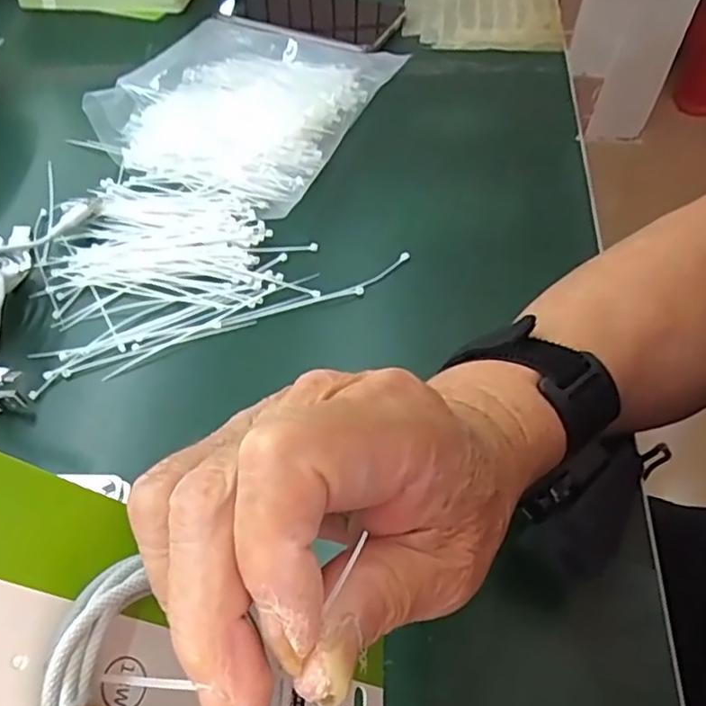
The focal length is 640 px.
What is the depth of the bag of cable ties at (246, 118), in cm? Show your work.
Opposite edges: (84, 112), (408, 58)
True size ≈ 25.8 cm
Size in the image = √((408 − 84)² + (112 − 58)²) = 328 px
Depth = focal length × true size ÷ size in the image = 640 × 25.8 ÷ 328 = 50.3 cm
